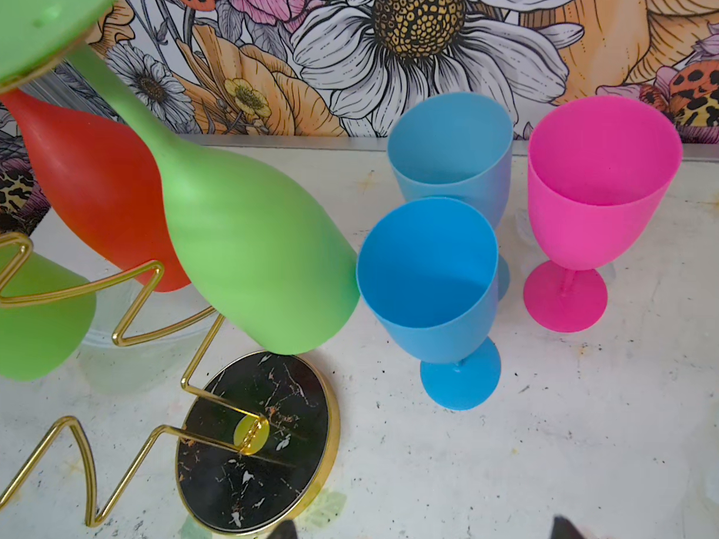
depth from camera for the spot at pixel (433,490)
About 305 millimeters.
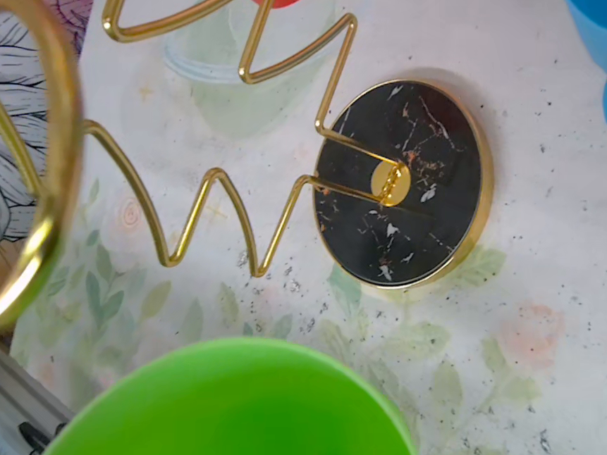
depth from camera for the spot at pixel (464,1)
About 360 millimeters.
